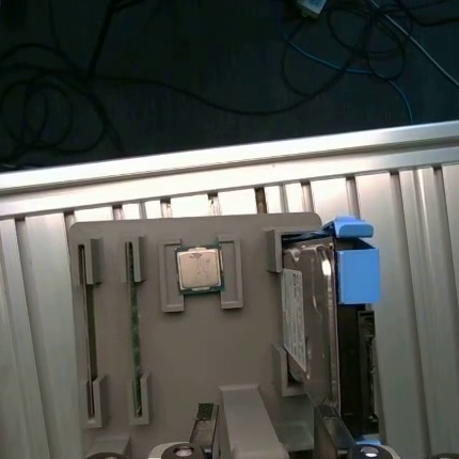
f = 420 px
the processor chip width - 34 millimetres.
